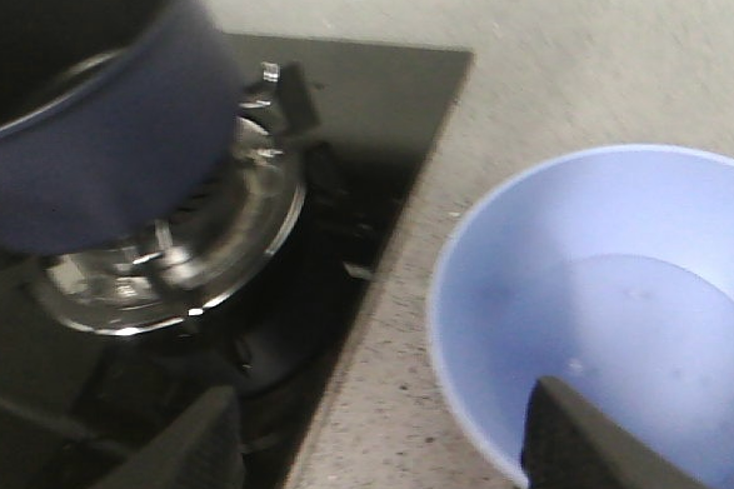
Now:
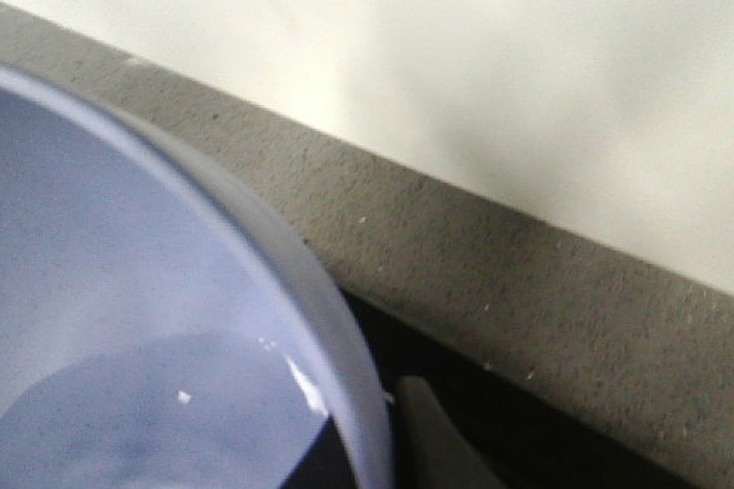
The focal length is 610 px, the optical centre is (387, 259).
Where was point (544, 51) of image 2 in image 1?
out of view
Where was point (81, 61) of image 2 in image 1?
out of view
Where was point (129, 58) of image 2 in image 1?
out of view
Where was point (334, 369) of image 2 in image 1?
moved
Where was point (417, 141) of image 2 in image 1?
out of view
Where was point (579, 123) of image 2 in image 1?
out of view
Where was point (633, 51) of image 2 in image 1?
out of view
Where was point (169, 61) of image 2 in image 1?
out of view
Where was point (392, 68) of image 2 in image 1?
out of view
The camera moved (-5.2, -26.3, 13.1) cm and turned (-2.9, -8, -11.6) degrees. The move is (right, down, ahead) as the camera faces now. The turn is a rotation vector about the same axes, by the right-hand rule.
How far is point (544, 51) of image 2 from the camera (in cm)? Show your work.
Match in image 1: out of view, so can't triangulate
Depth ≈ 28.9 cm
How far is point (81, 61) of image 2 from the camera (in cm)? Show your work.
Match in image 1: out of view, so can't triangulate
Depth ≈ 61.2 cm
